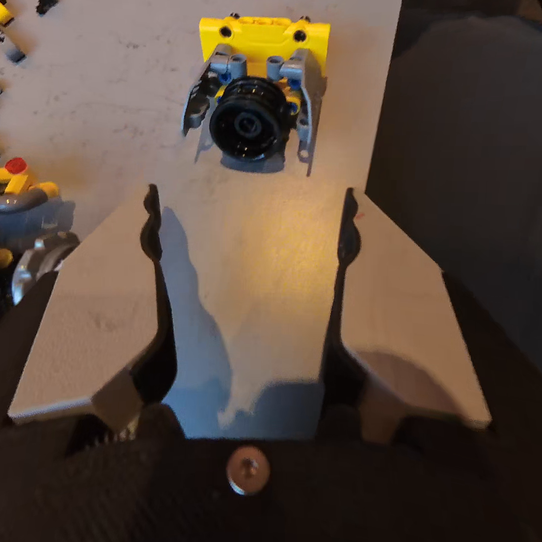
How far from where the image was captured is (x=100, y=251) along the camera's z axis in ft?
0.31

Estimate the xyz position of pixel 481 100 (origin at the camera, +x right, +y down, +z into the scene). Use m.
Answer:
(0.147, -0.122, 0.243)

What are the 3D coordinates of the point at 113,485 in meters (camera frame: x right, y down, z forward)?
(-0.022, 0.028, 0.052)

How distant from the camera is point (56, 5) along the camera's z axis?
0.606 ft

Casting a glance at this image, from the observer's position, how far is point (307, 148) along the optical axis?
16.0 centimetres

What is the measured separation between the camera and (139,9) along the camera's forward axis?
0.18 meters

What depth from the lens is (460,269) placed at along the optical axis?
23.7 centimetres

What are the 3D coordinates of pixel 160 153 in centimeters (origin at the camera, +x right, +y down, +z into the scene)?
(-5.5, -5.9, 16.6)

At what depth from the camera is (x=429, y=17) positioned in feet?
0.86

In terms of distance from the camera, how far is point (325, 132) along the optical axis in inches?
6.33

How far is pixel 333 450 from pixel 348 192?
88mm

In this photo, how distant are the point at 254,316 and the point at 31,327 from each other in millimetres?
89

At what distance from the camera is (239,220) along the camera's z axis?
15.9cm

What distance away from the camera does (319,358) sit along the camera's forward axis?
0.15 metres
